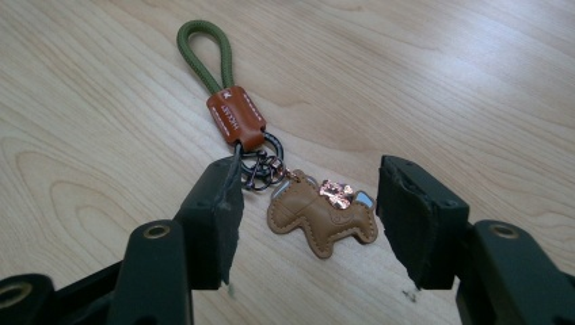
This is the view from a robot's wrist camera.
Q1. Is the keychain @ <299, 188> less than 6.4 centimeters away from where the picture was taken? Yes or no?
A1. No.

Q2. Distance of the spot at pixel <270, 20> from the lens?
A2. 21.3 centimeters.

Q3. Find the distance between the spot at pixel <53, 113> and the camera.
A3. 17.6 centimeters.

Q4. which one closer to camera, the spot at pixel <174, 141> or the spot at pixel <490, 266>?
A4. The spot at pixel <490, 266>.

Q5. What depth does the camera see the spot at pixel <285, 117> at?
A5. 18.1 centimeters.

Q6. Relative to the camera, is the spot at pixel <299, 52> farther off than the spot at pixel <426, 188>? Yes or no?
A6. Yes.

